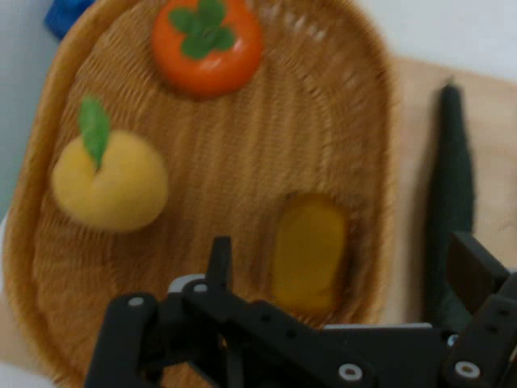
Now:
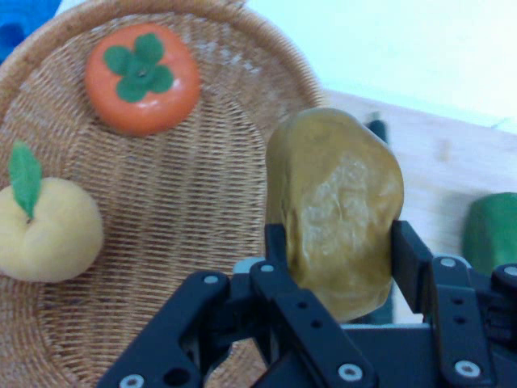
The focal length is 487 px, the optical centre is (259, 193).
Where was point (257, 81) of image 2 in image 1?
[321, 44]
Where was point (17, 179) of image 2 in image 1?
[87, 130]
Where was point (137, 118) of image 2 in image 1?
[201, 78]
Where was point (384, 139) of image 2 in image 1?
[457, 103]
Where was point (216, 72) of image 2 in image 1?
[281, 36]
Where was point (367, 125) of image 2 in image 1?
[440, 90]
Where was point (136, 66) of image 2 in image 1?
[199, 26]
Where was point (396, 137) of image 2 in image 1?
[469, 102]
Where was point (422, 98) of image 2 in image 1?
[499, 62]
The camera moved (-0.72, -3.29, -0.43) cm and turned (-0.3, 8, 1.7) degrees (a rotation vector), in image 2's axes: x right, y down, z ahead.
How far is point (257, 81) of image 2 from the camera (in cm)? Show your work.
Same point in image 1: (321, 44)
Lens distortion: small
Corrected for the turn = (321, 44) rotated by (0.3, -8, -1.7) degrees = (248, 42)
Disparity in y = 42 − 81 = -39 px
Pixels from centre = 42 − 193 = -151 px
Depth = (focal length × move down − pixels from centre × move ahead) / disparity = (487 × (-3.29) − (-151) × (-0.43)) / (-39) = (-1602.23 − 64.93) / (-39) = -1667.16 / (-39) = 42.7 cm
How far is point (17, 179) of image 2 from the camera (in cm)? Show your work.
Same point in image 1: (87, 130)
Lens distortion: small
Corrected for the turn = (87, 130) rotated by (0.3, -8, -1.7) degrees = (4, 130)
Disparity in y = 130 − 179 = -49 px
Pixels from centre = 130 − 193 = -63 px
Depth = (focal length × move down − pixels from centre × move ahead) / disparity = (487 × (-3.29) − (-63) × (-0.43)) / (-49) = (-1602.23 − 27.09) / (-49) = -1629.32 / (-49) = 33.3 cm
